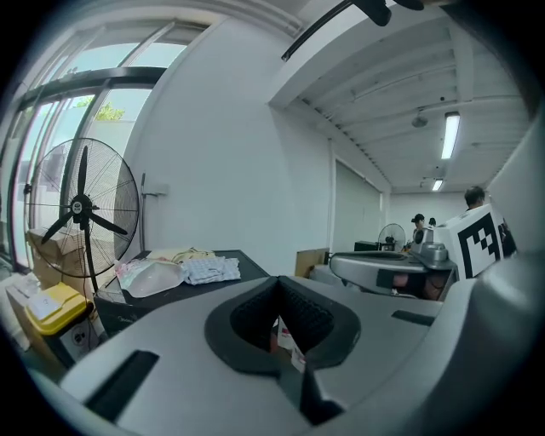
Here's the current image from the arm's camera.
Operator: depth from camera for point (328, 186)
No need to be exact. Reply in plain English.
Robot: The depth at point (328, 186) is 1.8 m.
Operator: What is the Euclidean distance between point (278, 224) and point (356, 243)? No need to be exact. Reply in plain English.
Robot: Taking depth into account, point (278, 224) and point (356, 243) are 1.7 m apart.
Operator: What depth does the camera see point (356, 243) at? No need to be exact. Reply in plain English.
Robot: The photo places point (356, 243) at a depth of 2.1 m.
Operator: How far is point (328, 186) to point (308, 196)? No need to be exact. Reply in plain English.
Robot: The straight-line distance between point (328, 186) and point (308, 196) is 0.5 m.
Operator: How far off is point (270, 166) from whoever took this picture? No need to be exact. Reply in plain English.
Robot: Point (270, 166) lies at roughly 1.2 m from the camera.
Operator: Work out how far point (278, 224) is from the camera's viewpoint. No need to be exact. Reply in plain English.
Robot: Along the camera's viewing axis, point (278, 224) is 1.3 m out.
